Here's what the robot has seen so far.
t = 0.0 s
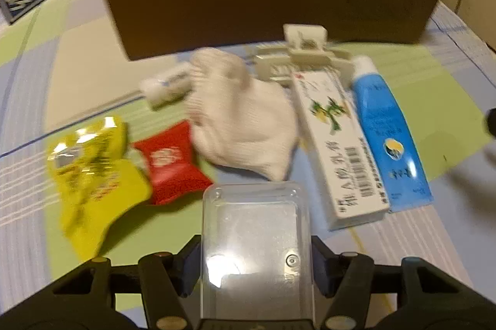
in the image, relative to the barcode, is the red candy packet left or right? left
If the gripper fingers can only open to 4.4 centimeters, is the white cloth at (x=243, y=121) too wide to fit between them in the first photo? yes
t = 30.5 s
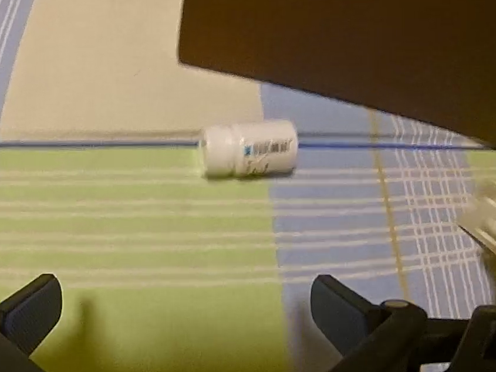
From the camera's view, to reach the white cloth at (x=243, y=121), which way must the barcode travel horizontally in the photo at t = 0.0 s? left
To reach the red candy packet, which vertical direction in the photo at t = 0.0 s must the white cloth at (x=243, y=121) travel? down
